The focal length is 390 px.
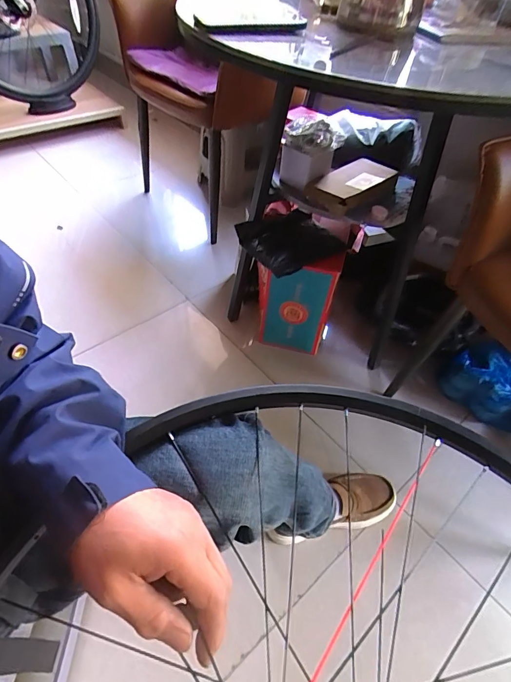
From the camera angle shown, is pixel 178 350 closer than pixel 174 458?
No

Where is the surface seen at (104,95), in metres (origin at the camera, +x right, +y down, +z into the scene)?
(-0.733, -1.192, 1.898)

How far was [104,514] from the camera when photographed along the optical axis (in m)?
0.28

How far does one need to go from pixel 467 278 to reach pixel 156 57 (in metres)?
1.11

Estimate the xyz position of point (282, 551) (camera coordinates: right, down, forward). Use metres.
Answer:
(0.052, 0.415, 0.769)

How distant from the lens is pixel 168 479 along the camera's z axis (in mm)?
365

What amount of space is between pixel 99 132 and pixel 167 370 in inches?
51.42

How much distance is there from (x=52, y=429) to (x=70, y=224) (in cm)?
133.7

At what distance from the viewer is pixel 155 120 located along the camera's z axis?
2.04 meters

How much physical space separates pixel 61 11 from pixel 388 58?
1798mm

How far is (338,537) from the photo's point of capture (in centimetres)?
78.1

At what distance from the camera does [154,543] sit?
0.27m

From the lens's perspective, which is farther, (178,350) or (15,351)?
(178,350)

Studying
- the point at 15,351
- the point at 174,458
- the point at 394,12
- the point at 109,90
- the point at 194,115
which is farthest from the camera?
the point at 109,90

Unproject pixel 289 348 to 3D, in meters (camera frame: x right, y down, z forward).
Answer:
(0.095, 0.020, 1.086)

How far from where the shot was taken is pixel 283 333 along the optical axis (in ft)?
3.48

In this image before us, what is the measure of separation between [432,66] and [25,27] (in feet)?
5.40

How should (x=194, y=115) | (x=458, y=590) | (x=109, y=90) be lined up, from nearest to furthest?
(x=458, y=590) < (x=194, y=115) < (x=109, y=90)

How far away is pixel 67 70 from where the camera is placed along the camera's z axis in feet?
6.47

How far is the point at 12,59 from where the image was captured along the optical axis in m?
1.76

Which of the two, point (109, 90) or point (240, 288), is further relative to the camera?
point (109, 90)

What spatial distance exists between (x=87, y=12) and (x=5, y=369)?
6.966 ft

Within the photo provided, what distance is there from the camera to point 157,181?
94.97 inches
